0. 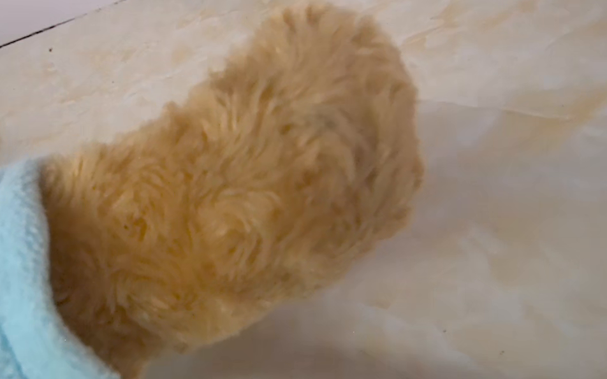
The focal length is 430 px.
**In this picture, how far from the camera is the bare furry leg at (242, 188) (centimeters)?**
~10.8 cm.

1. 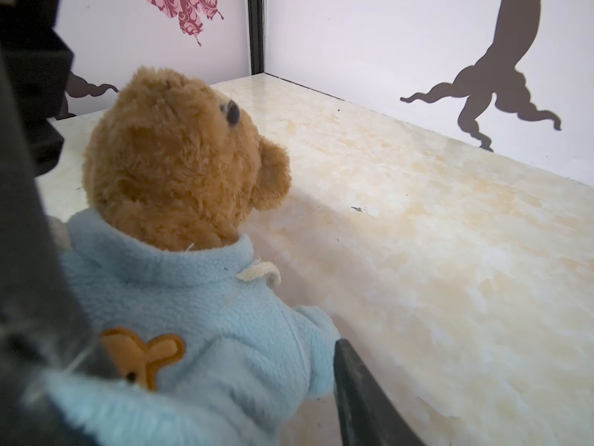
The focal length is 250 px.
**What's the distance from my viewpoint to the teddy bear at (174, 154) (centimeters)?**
~10.6 cm.

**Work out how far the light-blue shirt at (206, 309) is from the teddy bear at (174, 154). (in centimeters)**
~6.3 cm.

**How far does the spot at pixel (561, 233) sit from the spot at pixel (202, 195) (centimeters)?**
~40.0 cm.

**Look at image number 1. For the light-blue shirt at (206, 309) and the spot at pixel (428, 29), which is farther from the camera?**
The spot at pixel (428, 29).

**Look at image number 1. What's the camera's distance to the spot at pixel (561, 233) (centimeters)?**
~30.9 cm.

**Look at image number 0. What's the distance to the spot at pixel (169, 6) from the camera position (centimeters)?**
~44.7 cm.

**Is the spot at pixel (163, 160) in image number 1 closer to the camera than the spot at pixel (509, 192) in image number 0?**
Yes.

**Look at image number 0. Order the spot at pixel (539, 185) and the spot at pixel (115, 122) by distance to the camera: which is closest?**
The spot at pixel (539, 185).

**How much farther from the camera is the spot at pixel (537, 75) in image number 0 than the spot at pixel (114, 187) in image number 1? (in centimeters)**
16.0 cm.

